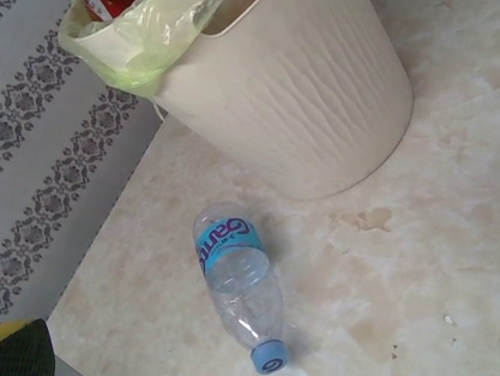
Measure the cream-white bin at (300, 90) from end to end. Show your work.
Physical span ≈ 20.3 cm
Endpoints: (237, 161), (371, 4)
Apparent span = √((371 - 237)² + (161 - 4)²) = 206 px
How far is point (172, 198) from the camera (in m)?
0.728
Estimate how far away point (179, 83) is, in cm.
38.9
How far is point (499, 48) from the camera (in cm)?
51.2
